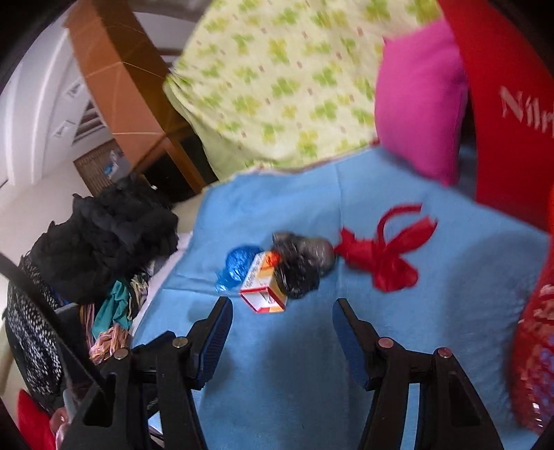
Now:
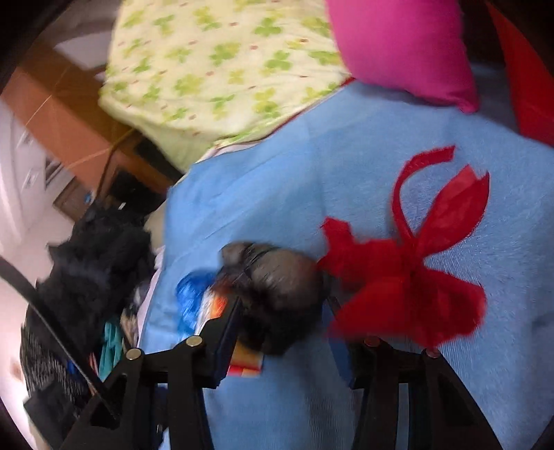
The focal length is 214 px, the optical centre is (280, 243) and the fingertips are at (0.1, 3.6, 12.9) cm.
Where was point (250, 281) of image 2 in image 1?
[295, 249]
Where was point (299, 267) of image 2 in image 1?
[326, 246]
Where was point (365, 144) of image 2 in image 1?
[373, 193]
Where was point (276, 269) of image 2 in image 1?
[314, 244]
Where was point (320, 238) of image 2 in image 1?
[337, 236]
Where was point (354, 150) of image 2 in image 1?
[365, 196]
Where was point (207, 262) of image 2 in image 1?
[251, 242]
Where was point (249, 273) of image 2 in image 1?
[295, 245]
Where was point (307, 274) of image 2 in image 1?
[329, 251]
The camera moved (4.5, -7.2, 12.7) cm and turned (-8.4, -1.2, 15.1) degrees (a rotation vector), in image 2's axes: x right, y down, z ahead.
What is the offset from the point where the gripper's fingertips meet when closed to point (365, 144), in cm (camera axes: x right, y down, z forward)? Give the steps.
Same point in image 1: (373, 193)
Lens distortion: too large to triangulate
Estimated depth: about 22.6 cm
Right of the camera: about 10.5 cm
Down from the camera: about -12.2 cm
Offset = (right, down, depth) - fingertips = (10.5, -12.2, 22.6) - (0.1, 3.6, 12.9) = (10.4, -15.8, 9.7) cm
If I closed now, would that point be between the fingertips? no
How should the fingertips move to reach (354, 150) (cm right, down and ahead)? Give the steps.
Same point in image 1: (365, 196)
Lens distortion: too large to triangulate
Estimated depth: about 23.4 cm
Right of the camera: about 9.2 cm
Down from the camera: about -11.6 cm
Offset = (right, down, depth) - fingertips = (9.2, -11.6, 23.4) - (0.1, 3.6, 12.9) = (9.1, -15.2, 10.5) cm
If I closed now, would that point be between the fingertips? no
